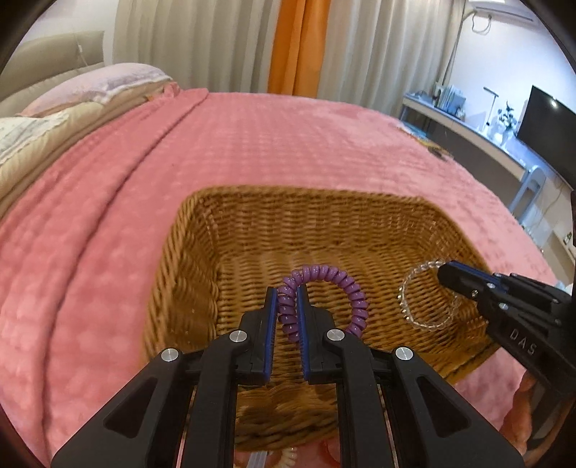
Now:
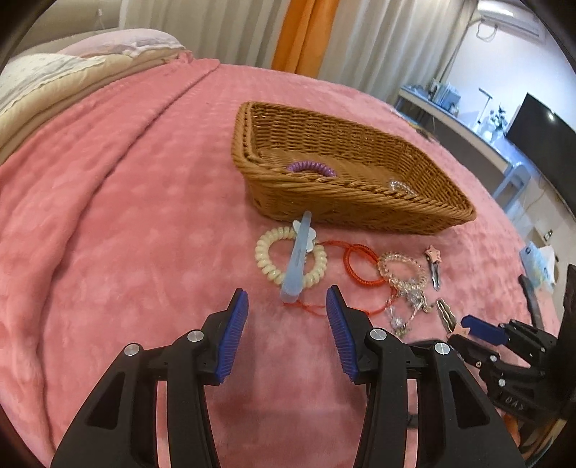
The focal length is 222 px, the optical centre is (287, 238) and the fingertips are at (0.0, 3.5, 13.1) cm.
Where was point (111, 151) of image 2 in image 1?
[58, 271]
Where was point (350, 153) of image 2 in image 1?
[351, 239]
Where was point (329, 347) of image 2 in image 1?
out of view
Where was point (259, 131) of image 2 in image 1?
[216, 232]
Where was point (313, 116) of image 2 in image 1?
[293, 198]
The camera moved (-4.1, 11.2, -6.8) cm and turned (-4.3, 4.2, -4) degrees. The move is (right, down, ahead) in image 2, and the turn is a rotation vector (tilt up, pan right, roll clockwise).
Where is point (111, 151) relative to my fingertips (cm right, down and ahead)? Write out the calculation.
Same point in image 1: (58, 271)
Lens distortion: too large to triangulate
Depth: about 18.6 cm
Right of the camera: about -20.9 cm
Down from the camera: about -10.3 cm
From the fingertips = (right, down, depth) - fingertips = (-20.9, -10.3, 18.6) - (0.0, 3.5, 13.1) = (-20.9, -13.8, 5.5) cm
Is that point where the fingertips would close? no
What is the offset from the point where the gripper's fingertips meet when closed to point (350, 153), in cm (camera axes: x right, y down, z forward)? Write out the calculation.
Same point in image 1: (351, 239)
Lens distortion: too large to triangulate
Depth: about 29.7 cm
Right of the camera: about 9.1 cm
Down from the camera: about -12.4 cm
From the fingertips = (right, down, depth) - fingertips = (9.1, -12.4, 29.7) - (0.0, 3.5, 13.1) = (9.1, -15.9, 16.6) cm
Is that point where the fingertips would close? no
